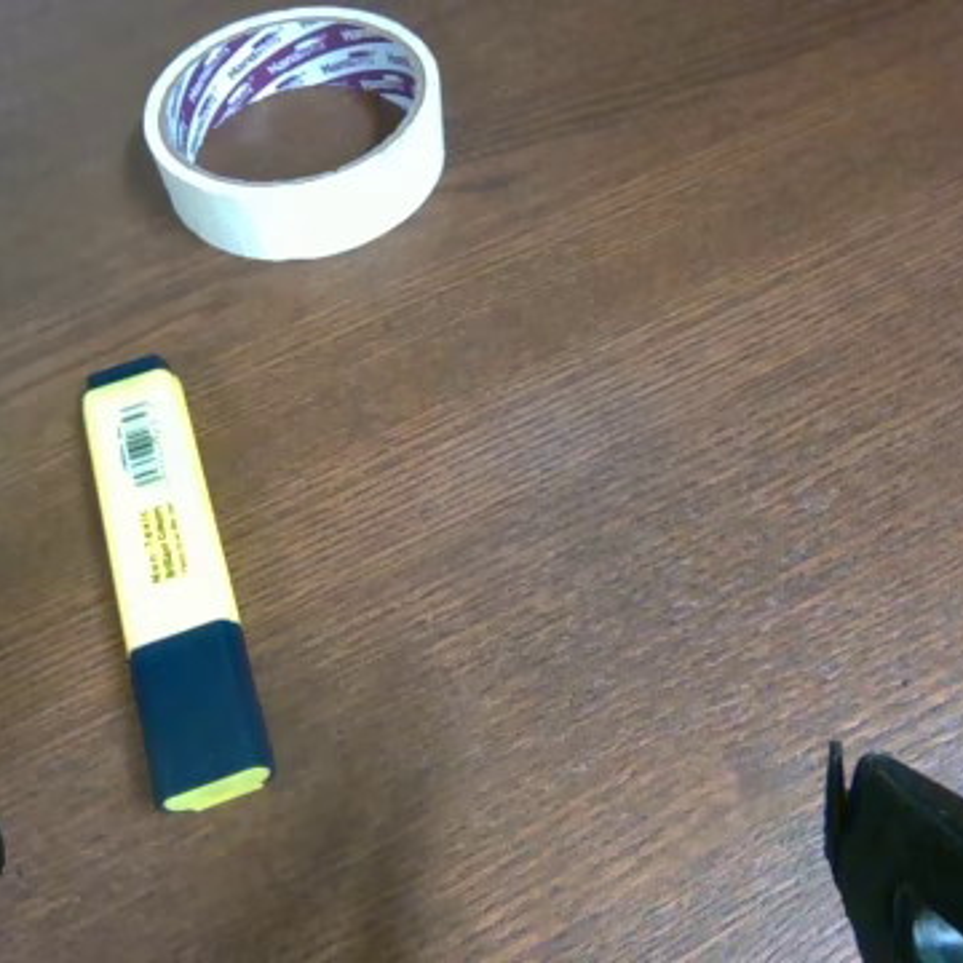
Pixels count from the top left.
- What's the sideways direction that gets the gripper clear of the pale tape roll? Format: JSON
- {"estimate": "right"}
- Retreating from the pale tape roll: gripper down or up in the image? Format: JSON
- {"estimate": "down"}
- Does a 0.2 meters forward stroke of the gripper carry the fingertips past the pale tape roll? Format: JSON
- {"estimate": false}
